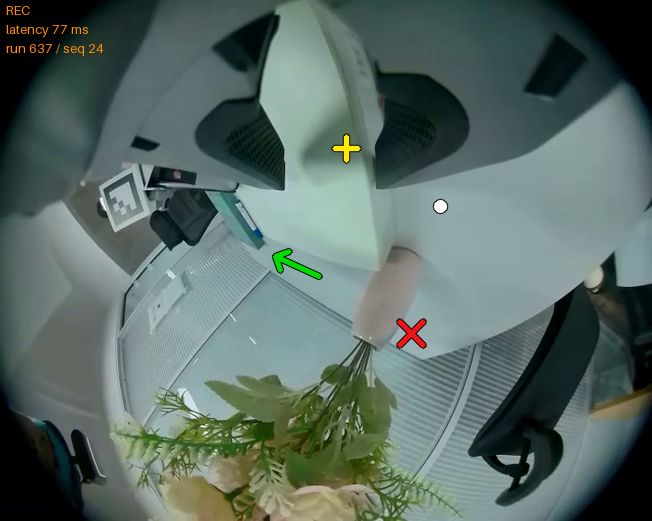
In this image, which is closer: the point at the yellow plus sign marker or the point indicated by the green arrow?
The point at the yellow plus sign marker.
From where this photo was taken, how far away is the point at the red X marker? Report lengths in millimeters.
389 millimeters.
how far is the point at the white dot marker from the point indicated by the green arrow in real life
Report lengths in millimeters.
566 millimeters.
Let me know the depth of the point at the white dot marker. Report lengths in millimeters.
138 millimeters.
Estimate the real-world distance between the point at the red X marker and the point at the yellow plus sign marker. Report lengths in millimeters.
475 millimeters.
